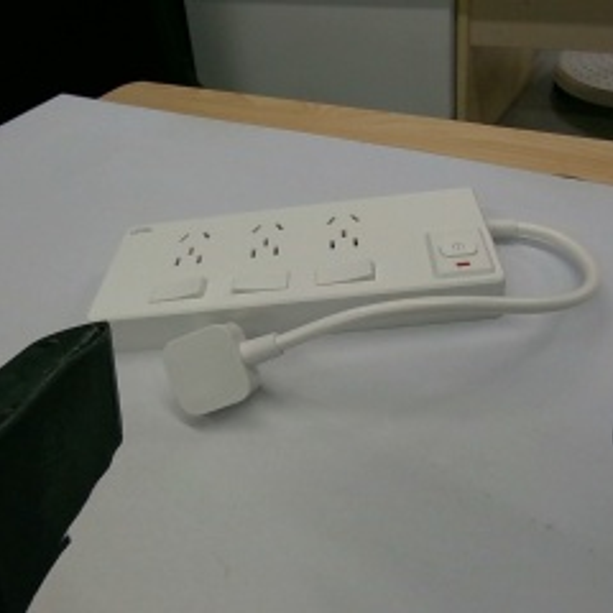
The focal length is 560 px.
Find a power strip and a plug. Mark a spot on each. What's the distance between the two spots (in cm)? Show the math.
Power strip: at (261, 269), depth ~ 29.5 cm
Plug: at (213, 376), depth ~ 24.6 cm
Gap across the image ~ 5.3 cm
Depth gap = 29.5 - 24.6 = 4.9 cm
Straight-line distance = sqrt(gap across the image**2 + depth gap**2) = sqrt(5.3**2 + 4.9**2) = 7.2 cm
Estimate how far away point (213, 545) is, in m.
0.21
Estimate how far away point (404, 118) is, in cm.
50.7
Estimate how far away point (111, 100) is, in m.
0.66
